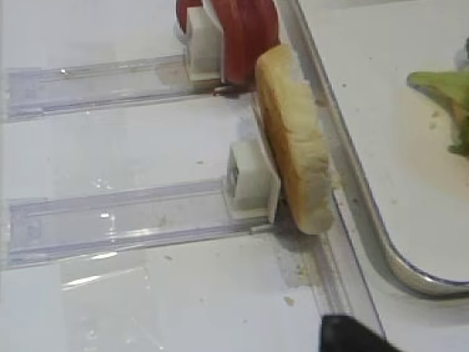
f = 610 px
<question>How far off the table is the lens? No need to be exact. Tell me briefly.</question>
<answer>The camera is at 28 centimeters.</answer>
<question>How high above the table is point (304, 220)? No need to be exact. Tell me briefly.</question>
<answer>It's 4 centimeters up.</answer>
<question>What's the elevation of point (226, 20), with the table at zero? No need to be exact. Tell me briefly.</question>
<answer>Its height is 5 centimeters.</answer>
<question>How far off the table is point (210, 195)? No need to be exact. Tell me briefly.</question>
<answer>It's 0 centimeters up.</answer>
